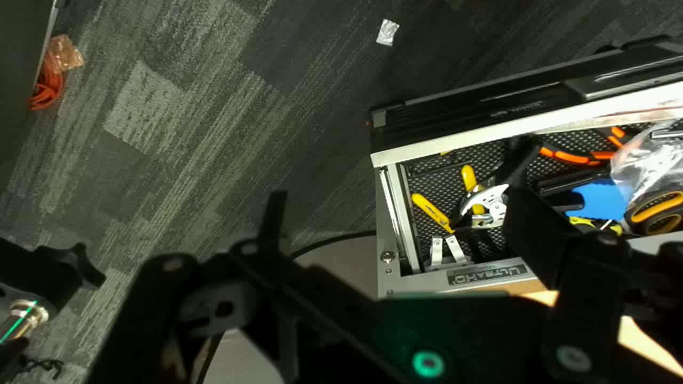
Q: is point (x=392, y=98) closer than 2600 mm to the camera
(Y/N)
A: Y.
